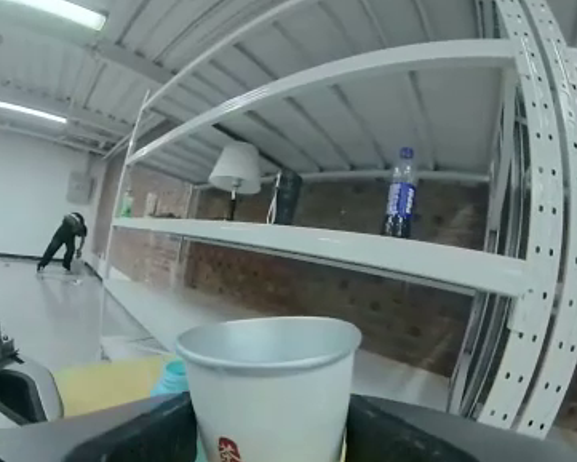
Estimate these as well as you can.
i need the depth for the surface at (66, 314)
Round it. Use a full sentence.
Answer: The depth of the surface at (66, 314) is 1.8m.
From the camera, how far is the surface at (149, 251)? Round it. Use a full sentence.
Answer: The camera sees the surface at (149, 251) at a depth of 2.4m.
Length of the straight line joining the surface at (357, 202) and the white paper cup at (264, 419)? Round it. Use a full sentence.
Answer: The white paper cup at (264, 419) lies at a distance from the surface at (357, 202) of about 1.2m.
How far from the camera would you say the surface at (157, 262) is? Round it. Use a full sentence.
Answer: In camera coordinates, the surface at (157, 262) has a depth of 2.2m.
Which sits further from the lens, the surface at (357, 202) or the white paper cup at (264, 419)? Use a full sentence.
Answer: Given the white paper cup at (264, 419) and the surface at (357, 202), the farther one from the lens is the surface at (357, 202).
